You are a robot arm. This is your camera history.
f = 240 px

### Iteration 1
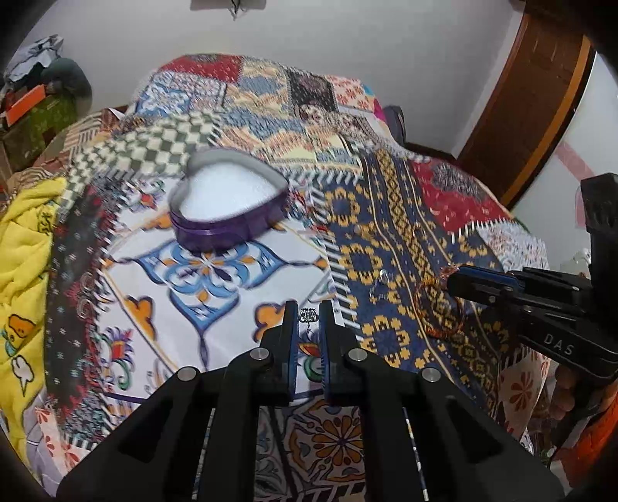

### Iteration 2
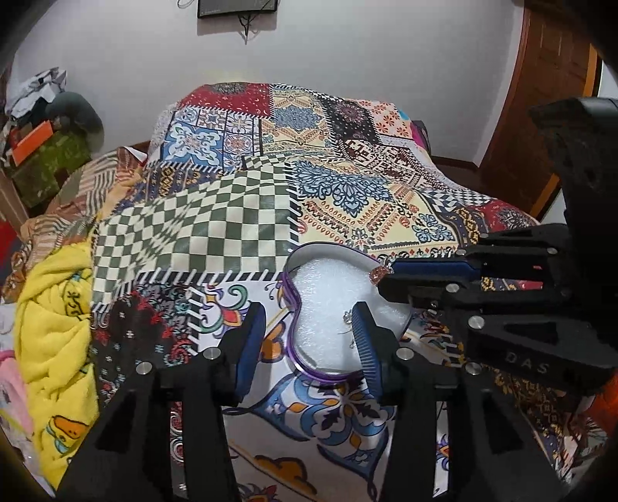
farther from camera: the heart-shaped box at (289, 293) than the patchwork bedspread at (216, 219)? nope
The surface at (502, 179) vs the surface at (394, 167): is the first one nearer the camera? nope
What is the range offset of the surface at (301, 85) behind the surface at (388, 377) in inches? 41.9
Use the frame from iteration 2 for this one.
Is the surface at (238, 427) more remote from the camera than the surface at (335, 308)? nope
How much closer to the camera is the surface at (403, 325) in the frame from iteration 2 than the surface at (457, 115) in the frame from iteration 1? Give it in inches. 54.7
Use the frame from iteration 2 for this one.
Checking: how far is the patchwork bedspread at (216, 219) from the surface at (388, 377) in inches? 6.9
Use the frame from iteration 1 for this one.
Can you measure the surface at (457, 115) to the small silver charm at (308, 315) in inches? 88.5
